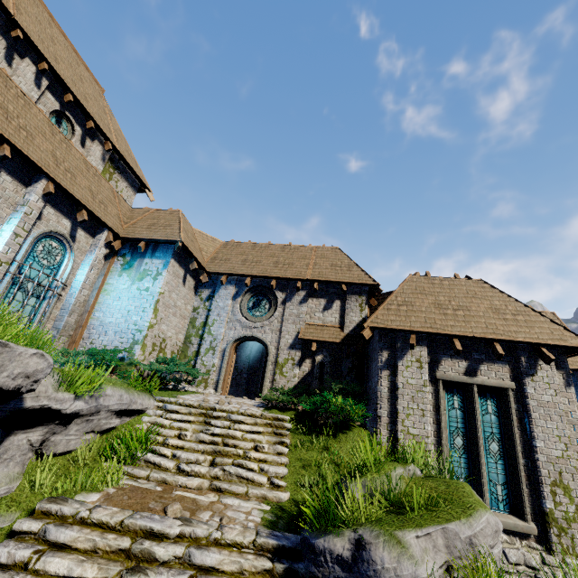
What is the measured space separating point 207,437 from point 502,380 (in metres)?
9.39

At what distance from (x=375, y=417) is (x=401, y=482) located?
4590 mm

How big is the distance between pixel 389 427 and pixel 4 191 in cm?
1417

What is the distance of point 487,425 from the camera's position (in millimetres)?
9062

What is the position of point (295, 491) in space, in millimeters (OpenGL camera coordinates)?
(164, -4897, -6980)

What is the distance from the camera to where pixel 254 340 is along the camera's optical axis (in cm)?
1404

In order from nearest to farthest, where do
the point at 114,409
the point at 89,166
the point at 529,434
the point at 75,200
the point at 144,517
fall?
the point at 144,517, the point at 114,409, the point at 529,434, the point at 75,200, the point at 89,166

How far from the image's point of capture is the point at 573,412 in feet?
28.9

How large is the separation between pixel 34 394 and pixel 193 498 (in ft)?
12.6

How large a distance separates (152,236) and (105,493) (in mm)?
10115

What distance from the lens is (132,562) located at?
176 inches

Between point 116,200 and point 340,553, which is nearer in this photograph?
point 340,553

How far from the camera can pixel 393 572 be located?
3752 mm

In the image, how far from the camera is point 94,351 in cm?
1034

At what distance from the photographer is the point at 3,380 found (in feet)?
14.4

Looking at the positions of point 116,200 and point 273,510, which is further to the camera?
point 116,200

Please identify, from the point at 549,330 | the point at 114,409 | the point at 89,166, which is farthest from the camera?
the point at 89,166

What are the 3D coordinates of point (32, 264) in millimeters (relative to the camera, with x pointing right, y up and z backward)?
(-8922, 865, -10070)

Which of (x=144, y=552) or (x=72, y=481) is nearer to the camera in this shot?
(x=144, y=552)

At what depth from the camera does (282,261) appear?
16.0 meters

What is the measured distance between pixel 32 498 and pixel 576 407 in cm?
1408

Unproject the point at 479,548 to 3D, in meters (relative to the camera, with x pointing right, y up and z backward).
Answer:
(2.72, -3.71, -4.13)

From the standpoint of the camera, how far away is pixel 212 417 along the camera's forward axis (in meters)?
9.10
